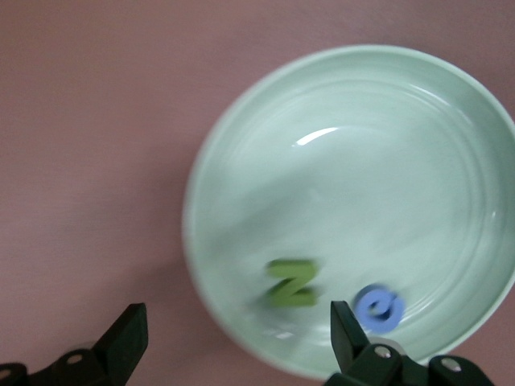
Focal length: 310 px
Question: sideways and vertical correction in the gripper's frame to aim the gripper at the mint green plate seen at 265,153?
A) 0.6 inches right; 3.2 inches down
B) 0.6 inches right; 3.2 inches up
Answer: B

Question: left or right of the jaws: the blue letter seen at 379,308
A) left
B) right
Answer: B

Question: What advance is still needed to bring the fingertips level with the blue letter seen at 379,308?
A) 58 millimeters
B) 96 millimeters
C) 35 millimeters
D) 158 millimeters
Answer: C

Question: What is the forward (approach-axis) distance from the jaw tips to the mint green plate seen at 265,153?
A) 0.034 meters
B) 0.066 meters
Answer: A

